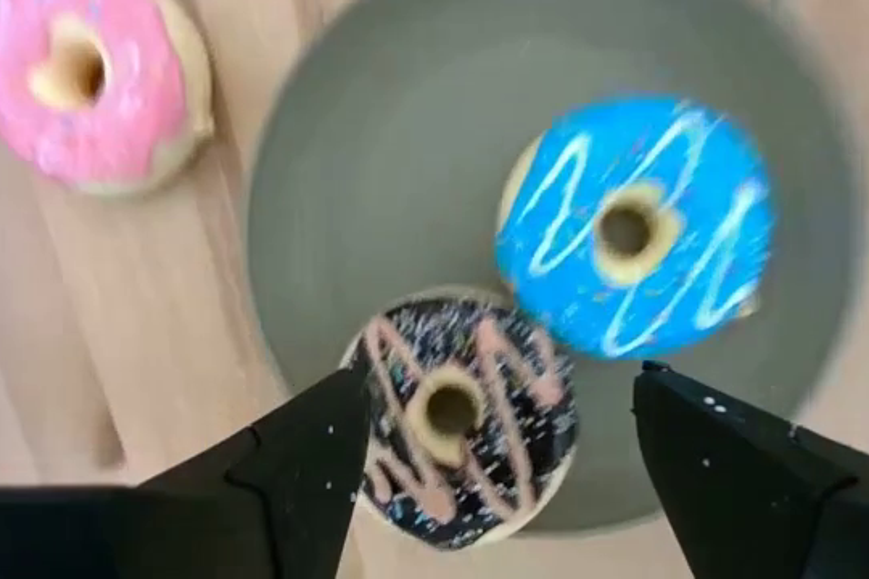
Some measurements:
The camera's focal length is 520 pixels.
Question: Sweeping your eyes right to left across the picture, which one do you see second, the pink donut at (92, 63) or the chocolate-sprinkled donut at (469, 380)?
Answer: the pink donut

Question: Consider two statements: the blue donut at (647, 158) is to the right of the pink donut at (92, 63), and the blue donut at (647, 158) is to the left of the pink donut at (92, 63). Which statement fails, the second claim or the first claim?
Answer: the second claim

Question: Pulling the blue donut at (647, 158) to centre it in the picture: is the trailing edge its right or left side?
Answer: right

